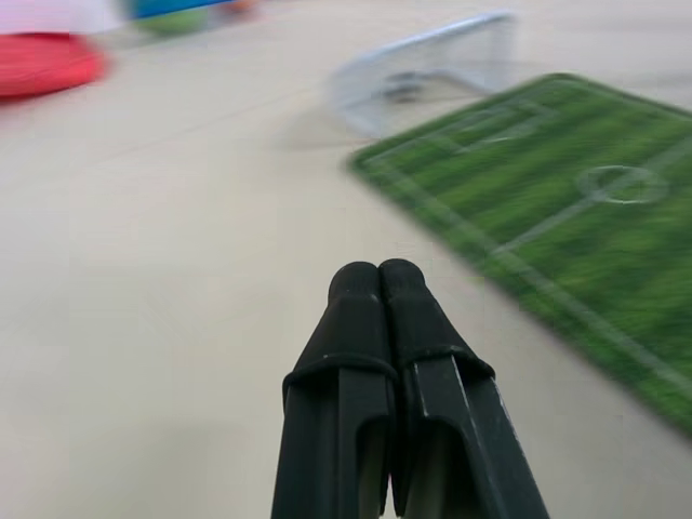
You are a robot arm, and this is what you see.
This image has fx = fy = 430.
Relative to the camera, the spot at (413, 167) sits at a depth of 25.8 cm.
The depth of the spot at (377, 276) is 9.1 cm.
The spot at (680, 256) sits 17.8 cm from the camera.
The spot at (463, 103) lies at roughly 31.3 cm from the camera.
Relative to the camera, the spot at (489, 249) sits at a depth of 19.7 cm.
